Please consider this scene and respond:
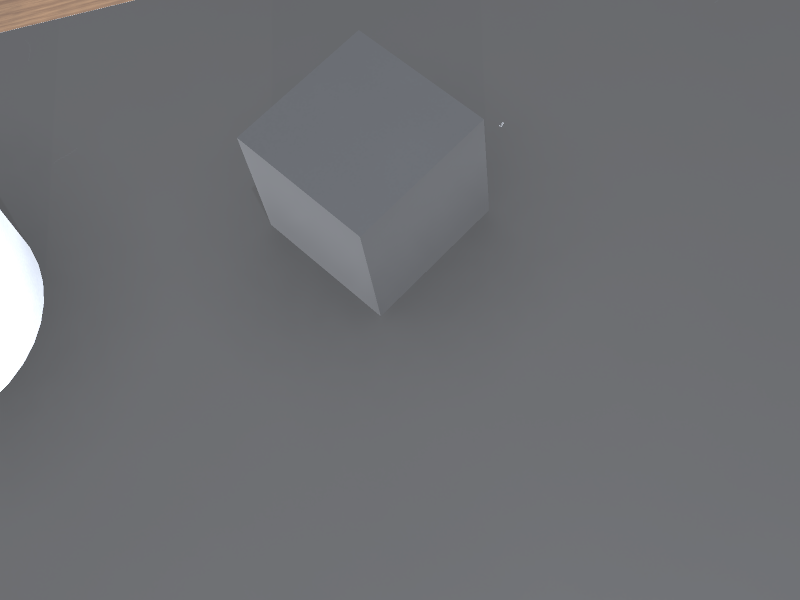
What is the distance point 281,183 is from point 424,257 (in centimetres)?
4.7

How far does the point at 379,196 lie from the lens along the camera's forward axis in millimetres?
294

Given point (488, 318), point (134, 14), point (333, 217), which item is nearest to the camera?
point (333, 217)

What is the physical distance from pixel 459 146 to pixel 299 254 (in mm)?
66

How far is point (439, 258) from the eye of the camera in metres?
0.336

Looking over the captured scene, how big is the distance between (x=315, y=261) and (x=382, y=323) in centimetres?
2.8

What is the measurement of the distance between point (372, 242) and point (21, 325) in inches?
4.18

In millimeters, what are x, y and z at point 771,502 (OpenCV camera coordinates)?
(94, 51, 296)

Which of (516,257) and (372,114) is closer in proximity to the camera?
(372,114)

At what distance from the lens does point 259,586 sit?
0.983 feet

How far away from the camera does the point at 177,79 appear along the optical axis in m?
0.375

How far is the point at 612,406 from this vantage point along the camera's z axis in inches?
12.27

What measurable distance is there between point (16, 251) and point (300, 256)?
79 mm

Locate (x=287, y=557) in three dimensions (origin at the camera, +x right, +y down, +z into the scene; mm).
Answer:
(-29, 66, 302)

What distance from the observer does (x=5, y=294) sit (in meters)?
0.318

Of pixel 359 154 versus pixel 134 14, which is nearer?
pixel 359 154

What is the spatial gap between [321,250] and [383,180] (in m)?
0.038

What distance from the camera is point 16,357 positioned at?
330 millimetres

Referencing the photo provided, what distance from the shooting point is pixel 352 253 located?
1.001ft

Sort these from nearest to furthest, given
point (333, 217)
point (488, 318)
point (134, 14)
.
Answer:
point (333, 217) < point (488, 318) < point (134, 14)

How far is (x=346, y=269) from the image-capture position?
321 millimetres

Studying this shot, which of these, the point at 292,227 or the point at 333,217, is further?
the point at 292,227

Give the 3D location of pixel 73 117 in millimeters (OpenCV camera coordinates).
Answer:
(-104, -58, 372)
